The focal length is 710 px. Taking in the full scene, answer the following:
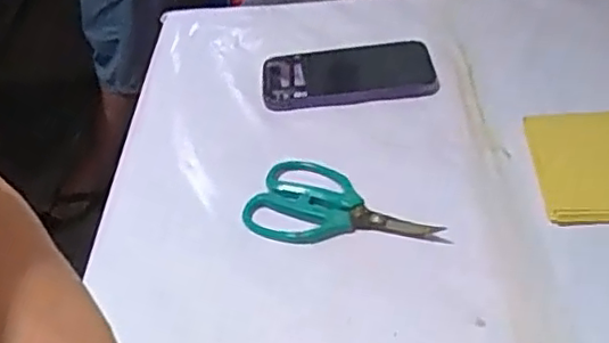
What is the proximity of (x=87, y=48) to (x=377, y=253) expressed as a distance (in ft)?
4.53

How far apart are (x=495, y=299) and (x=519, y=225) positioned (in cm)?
6.8

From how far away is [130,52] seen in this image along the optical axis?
1681 mm

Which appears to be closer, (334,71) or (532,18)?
(334,71)

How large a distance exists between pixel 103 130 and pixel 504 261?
57.75 inches

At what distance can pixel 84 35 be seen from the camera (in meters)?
1.70

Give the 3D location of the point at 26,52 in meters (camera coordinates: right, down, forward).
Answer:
(-0.691, -0.295, 1.764)

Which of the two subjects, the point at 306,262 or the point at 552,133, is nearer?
the point at 306,262

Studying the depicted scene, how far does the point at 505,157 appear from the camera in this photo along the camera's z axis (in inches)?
23.62

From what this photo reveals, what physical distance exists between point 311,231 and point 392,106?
0.18m

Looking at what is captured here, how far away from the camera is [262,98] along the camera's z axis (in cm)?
70.2

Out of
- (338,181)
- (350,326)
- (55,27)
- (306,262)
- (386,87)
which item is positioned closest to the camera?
(350,326)

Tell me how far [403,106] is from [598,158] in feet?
0.60

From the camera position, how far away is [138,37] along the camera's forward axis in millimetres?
1636

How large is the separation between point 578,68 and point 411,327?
18.05 inches

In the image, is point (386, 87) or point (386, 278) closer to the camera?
point (386, 278)

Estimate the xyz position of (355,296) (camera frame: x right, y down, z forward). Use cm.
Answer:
(3.5, 8.6, 49.0)

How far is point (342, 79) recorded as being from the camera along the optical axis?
0.71m

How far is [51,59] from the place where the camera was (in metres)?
1.76

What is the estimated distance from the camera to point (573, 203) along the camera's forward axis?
535 mm

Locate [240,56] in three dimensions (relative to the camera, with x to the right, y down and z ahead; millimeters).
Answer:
(-67, -121, 743)

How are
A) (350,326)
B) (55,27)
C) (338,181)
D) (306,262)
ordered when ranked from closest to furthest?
(350,326) → (306,262) → (338,181) → (55,27)

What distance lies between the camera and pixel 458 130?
613mm
